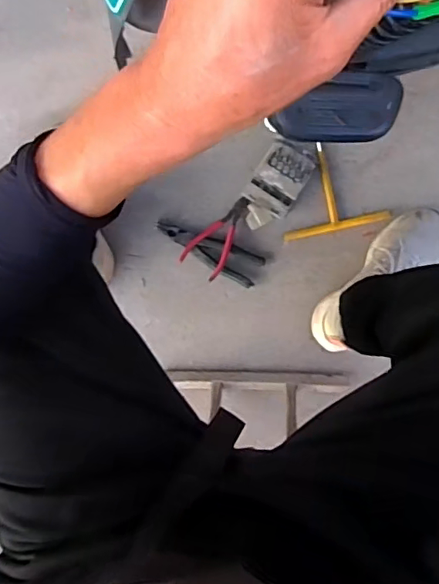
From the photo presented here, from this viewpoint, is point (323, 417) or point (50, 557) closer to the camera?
point (50, 557)

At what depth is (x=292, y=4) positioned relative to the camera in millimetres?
181

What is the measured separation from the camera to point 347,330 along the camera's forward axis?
713 millimetres

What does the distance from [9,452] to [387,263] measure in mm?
560

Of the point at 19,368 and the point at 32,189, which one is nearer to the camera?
the point at 32,189

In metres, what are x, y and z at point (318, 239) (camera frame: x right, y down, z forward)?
(0.165, -0.088, 0.854)

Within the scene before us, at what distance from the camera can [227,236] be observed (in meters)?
0.840

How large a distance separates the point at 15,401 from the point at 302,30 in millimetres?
350

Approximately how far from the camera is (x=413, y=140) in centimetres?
82.4

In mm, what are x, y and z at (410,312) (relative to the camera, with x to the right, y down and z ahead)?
(203, 21, 551)

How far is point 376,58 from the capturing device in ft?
1.794

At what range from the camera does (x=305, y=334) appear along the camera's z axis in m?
0.881

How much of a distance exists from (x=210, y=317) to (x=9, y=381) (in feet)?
1.623

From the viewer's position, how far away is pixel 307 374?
883 millimetres

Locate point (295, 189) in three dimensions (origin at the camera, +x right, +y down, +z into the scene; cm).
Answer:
(12.2, -16.5, 81.2)

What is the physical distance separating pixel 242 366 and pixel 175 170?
35.1 cm

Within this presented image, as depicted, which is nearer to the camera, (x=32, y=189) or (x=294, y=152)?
(x=32, y=189)

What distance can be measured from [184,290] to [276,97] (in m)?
0.666

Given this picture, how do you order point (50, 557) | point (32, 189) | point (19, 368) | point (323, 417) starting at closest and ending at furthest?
point (32, 189) < point (19, 368) < point (50, 557) < point (323, 417)

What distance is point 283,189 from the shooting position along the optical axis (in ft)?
2.666

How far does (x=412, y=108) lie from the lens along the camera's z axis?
0.807 metres

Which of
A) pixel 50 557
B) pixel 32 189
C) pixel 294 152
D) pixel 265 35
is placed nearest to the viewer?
pixel 265 35

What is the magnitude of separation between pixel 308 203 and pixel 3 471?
1.963 feet
